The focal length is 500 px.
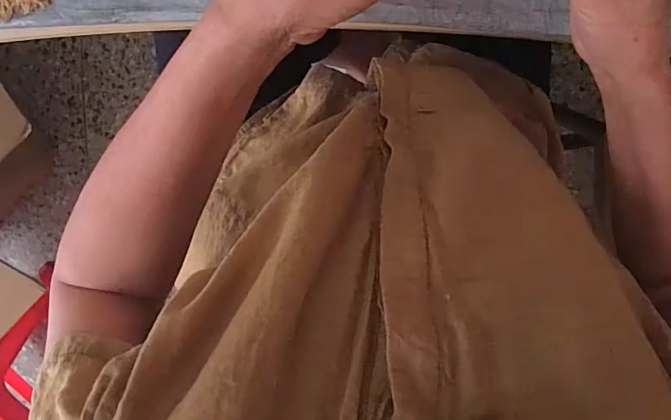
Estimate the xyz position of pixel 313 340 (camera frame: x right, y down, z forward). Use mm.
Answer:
(-9, 56, 208)

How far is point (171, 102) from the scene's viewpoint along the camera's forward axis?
232mm

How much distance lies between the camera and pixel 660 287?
0.306m

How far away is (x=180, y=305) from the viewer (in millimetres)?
201

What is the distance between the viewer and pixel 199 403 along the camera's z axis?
17.2cm

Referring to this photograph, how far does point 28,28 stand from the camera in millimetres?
371

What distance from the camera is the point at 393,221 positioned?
0.250 meters

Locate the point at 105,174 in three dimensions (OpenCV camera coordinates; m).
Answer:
(-0.129, -0.017, 0.260)

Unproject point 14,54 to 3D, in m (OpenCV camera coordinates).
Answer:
(-0.773, -0.351, 0.980)

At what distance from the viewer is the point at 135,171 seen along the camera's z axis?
0.251 m

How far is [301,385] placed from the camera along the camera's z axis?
0.195 m

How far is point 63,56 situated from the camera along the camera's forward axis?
3.286ft
